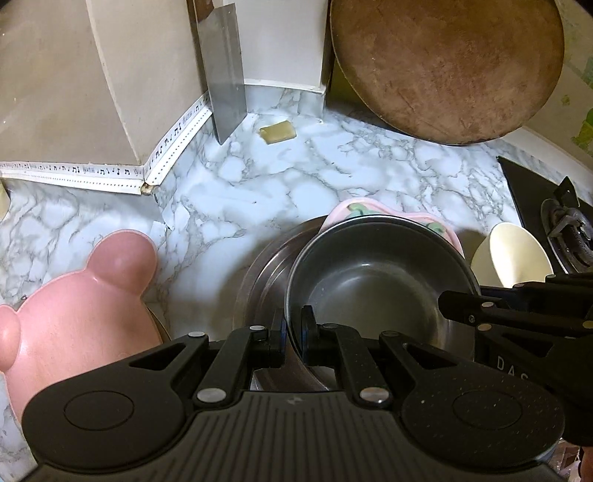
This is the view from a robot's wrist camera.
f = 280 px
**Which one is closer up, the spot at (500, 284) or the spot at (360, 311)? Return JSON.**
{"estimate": "spot at (360, 311)"}

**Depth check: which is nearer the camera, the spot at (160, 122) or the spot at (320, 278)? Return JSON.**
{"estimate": "spot at (320, 278)"}

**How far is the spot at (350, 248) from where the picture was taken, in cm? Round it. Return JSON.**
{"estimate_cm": 18}

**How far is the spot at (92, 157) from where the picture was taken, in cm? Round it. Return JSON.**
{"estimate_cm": 25}

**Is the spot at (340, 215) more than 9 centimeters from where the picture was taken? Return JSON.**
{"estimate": true}

